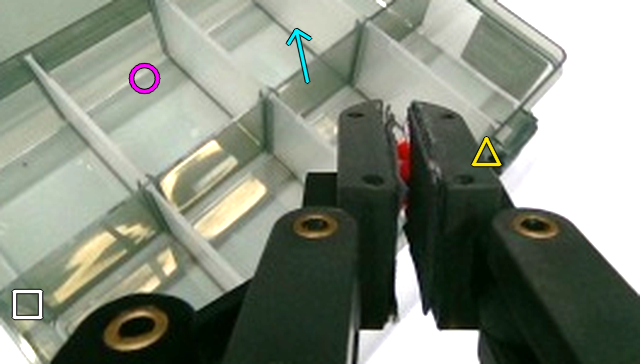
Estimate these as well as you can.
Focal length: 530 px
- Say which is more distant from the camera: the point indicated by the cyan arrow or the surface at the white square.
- The point indicated by the cyan arrow.
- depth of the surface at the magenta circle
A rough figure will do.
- Roughly 9 inches.
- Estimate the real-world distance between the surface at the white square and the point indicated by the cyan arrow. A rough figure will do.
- Roughly 6 inches.
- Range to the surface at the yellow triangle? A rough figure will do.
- Roughly 7 inches.
